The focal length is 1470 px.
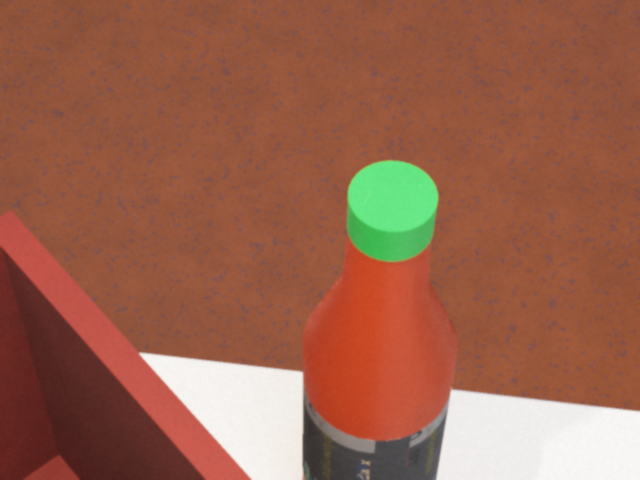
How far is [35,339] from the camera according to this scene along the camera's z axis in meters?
0.595

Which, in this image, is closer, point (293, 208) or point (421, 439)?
point (421, 439)

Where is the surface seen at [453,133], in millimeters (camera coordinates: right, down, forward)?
(180, -144, 1987)

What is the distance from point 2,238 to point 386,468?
0.176 metres

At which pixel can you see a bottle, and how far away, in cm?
(380, 341), 53.3 cm

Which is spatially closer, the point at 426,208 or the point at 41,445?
the point at 426,208

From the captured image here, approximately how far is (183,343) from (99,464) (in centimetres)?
116.0

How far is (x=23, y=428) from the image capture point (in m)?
0.652

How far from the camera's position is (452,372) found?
56.4 cm

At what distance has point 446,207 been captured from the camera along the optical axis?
191.2cm

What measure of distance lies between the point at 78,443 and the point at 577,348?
122.3 cm

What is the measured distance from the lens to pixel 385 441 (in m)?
0.570

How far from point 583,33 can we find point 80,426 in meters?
1.602

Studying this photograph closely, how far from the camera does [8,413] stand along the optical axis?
0.636 m

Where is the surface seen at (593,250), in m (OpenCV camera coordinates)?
(0.349, 0.013, 1.875)

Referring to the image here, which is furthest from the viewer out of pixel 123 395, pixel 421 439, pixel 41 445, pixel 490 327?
pixel 490 327

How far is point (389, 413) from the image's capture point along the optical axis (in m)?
0.553

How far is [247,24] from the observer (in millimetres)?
2102
